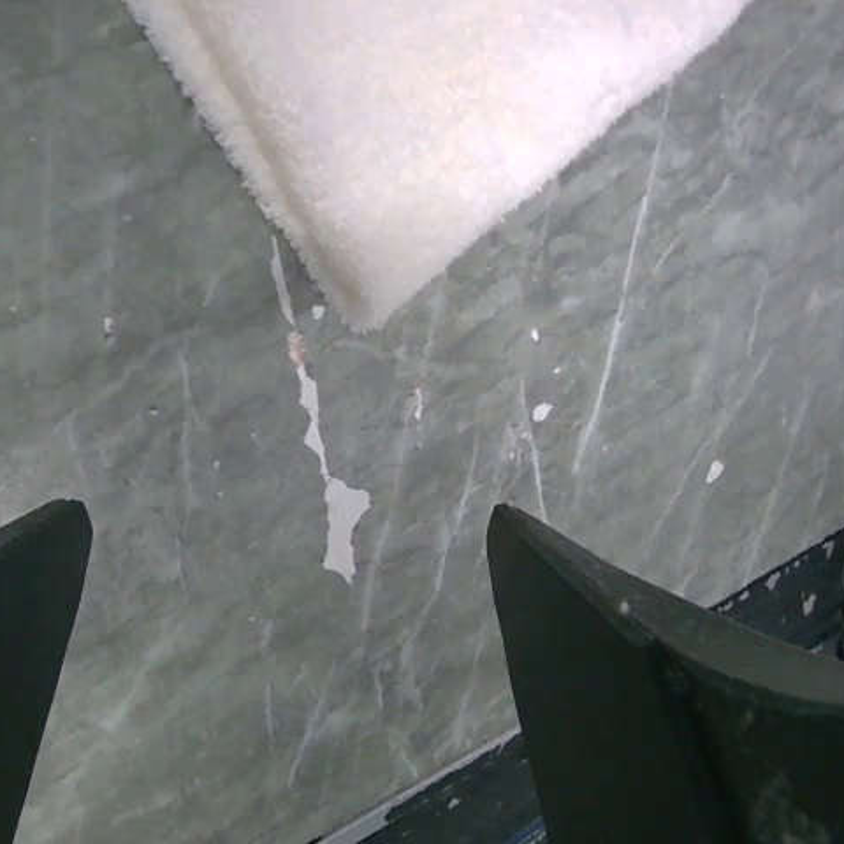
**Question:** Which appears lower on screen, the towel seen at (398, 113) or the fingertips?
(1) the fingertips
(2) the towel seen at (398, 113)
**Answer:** (1)

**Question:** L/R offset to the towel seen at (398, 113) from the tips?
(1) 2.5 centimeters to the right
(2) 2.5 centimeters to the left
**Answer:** (1)

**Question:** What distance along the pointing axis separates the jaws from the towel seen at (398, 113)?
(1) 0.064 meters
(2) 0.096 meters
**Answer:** (2)

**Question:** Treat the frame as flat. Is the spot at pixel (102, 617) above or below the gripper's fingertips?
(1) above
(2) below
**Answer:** (2)

